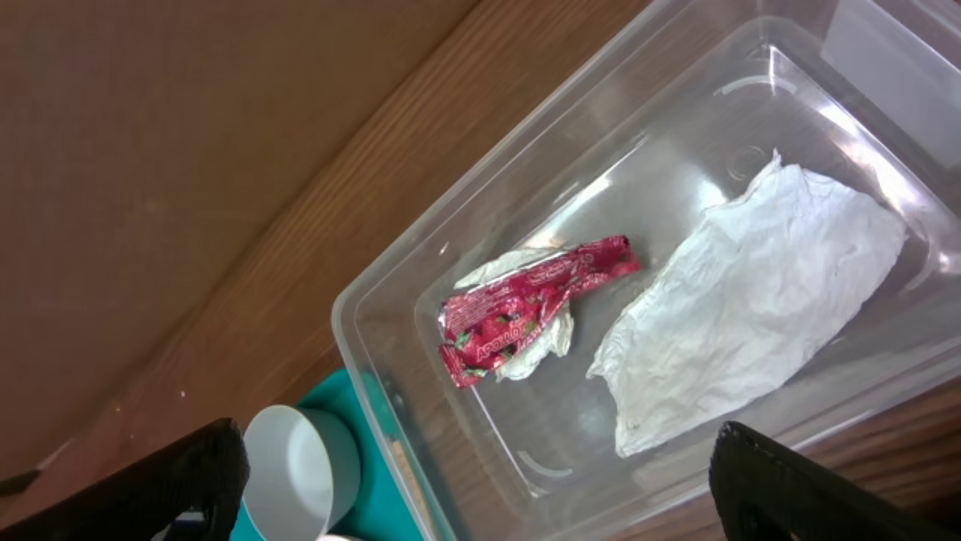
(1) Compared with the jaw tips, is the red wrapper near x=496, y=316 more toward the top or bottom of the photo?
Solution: top
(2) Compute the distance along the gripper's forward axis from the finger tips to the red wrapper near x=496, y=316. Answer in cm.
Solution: ~20.2 centimeters
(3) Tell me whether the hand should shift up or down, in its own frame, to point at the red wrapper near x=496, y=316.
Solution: down
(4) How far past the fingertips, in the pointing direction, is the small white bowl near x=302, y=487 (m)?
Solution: ~0.258 meters
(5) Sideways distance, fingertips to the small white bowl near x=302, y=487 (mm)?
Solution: left: 166 millimeters
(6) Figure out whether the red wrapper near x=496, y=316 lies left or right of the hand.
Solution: right
